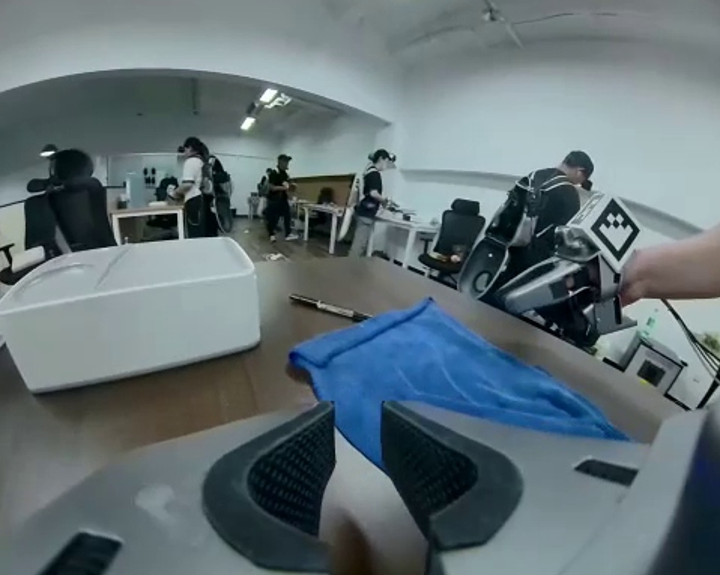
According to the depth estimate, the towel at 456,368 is 9 inches from the camera.
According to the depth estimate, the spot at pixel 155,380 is 6 inches from the camera.
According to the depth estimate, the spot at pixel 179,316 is 6 inches from the camera.
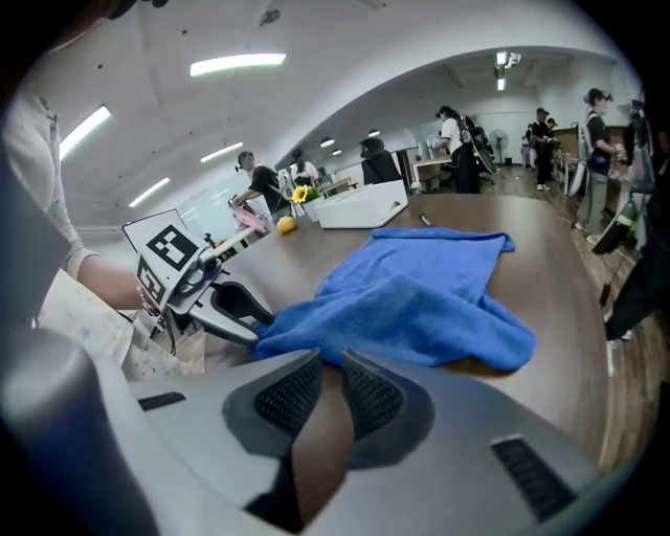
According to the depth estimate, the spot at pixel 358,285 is 9 inches from the camera.
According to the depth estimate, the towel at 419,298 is 5 inches from the camera.
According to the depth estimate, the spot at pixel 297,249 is 19 inches from the camera.
